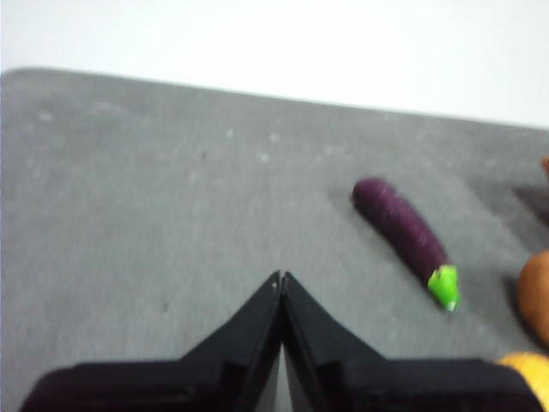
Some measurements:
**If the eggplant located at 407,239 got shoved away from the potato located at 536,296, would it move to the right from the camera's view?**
No.

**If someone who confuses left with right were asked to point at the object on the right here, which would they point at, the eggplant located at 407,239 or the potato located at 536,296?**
The eggplant.

